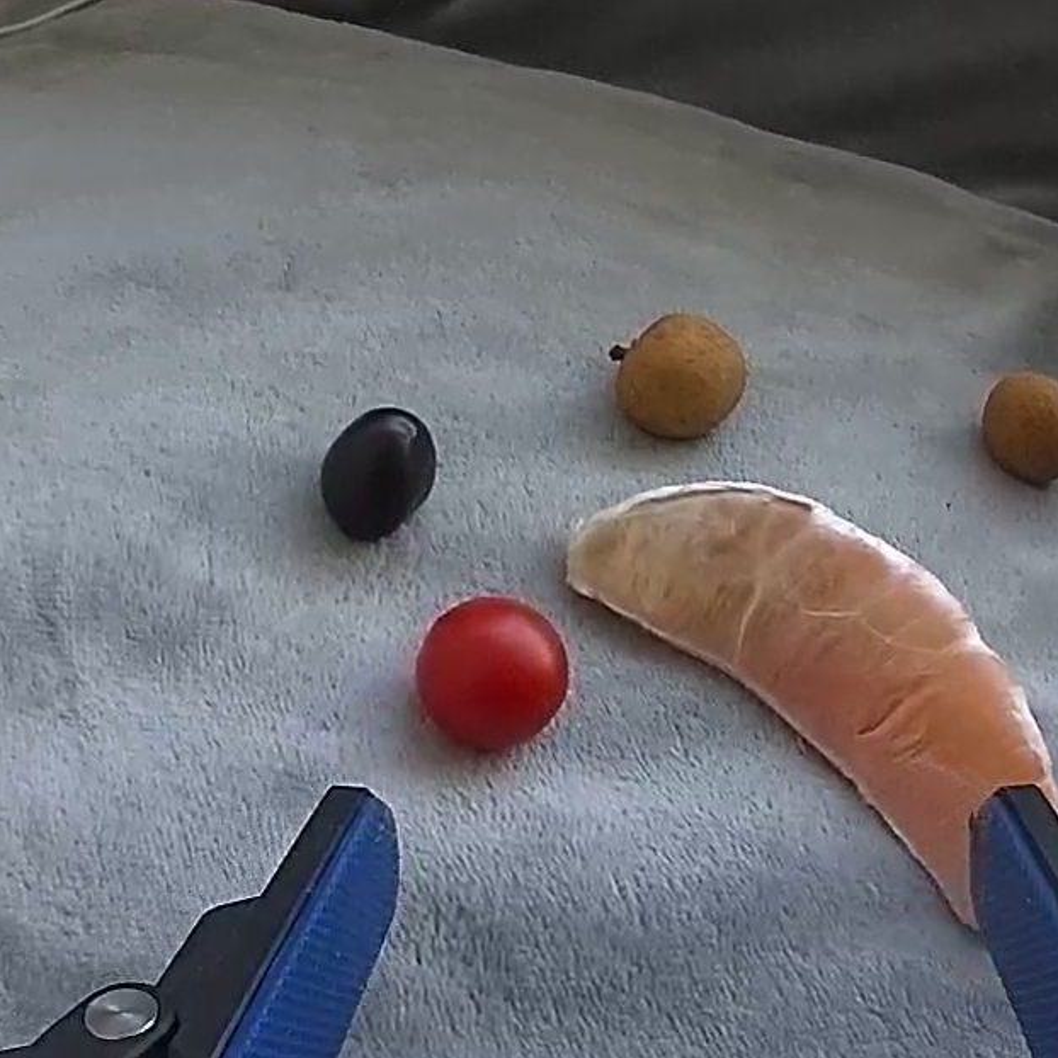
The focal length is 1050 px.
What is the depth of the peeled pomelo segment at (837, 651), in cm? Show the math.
Physical size ≈ 3.7 cm
Edges: (783, 716), (915, 561)
Apparent size = √((915 − 783)² + (716 − 561)²) = 204 px
Depth = focal length × physical size / apparent size = 1050 × 3.7 / 204 = 19.0 cm
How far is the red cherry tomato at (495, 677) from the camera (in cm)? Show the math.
Physical size ≈ 2.4 cm
Edges: (436, 617), (544, 726)
Apparent size = √((544 − 436)² + (726 − 617)²) = 153 px
Depth = focal length × physical size / apparent size = 1050 × 2.4 / 153 = 16.5 cm
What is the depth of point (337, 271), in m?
0.231
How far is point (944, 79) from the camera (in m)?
0.361
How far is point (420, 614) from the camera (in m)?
0.182
